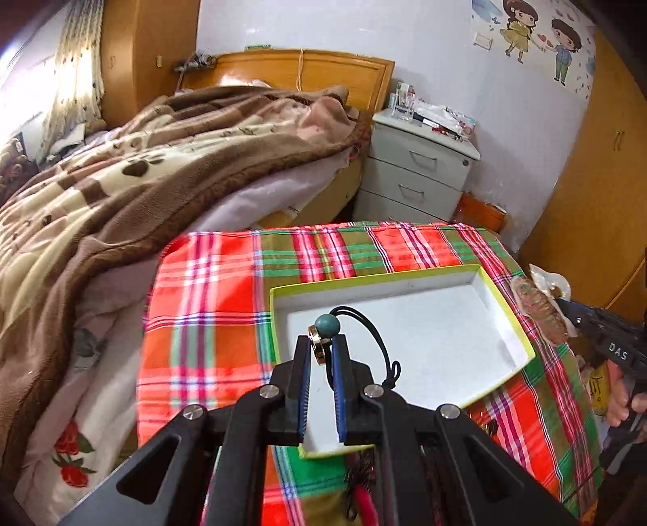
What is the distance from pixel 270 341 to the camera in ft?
0.738

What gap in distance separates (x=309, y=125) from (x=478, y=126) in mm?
890

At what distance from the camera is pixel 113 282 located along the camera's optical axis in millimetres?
272

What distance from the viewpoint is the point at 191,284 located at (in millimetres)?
253

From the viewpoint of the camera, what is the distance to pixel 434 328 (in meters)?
0.255

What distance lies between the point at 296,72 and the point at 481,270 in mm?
1345

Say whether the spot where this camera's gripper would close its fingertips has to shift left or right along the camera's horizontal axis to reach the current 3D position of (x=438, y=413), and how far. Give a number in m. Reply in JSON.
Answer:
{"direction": "right", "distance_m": 0.036}

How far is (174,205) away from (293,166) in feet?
0.909

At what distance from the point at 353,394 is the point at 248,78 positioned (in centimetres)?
165.7

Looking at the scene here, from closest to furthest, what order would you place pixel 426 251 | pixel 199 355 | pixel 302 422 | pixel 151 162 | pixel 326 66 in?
pixel 302 422, pixel 199 355, pixel 426 251, pixel 151 162, pixel 326 66

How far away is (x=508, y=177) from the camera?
0.964 m

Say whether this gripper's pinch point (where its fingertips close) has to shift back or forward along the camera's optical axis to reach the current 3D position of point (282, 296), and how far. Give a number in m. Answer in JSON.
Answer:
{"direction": "forward", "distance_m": 0.107}

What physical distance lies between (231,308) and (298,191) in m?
0.385

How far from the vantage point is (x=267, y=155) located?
0.499 metres

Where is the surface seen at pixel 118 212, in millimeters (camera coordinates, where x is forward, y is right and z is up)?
(345, -383, 124)

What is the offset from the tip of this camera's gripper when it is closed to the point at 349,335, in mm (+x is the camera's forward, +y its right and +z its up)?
(107, 29, -21)

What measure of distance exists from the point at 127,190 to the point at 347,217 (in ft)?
2.718

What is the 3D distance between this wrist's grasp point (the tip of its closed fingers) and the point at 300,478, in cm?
12.1

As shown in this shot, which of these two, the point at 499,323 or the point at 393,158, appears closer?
the point at 499,323

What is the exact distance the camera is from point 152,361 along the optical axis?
18.7cm

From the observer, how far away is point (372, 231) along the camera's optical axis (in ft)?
1.172

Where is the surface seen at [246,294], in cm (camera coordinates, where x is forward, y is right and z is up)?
(25.1, -7.6, -1.7)

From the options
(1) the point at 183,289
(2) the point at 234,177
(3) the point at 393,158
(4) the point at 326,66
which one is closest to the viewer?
(1) the point at 183,289

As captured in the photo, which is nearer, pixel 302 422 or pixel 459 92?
pixel 302 422

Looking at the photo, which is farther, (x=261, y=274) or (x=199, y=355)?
(x=261, y=274)

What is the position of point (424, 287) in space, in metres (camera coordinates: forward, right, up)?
(0.287, 0.129, -0.012)

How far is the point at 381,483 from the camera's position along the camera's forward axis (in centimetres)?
4.2
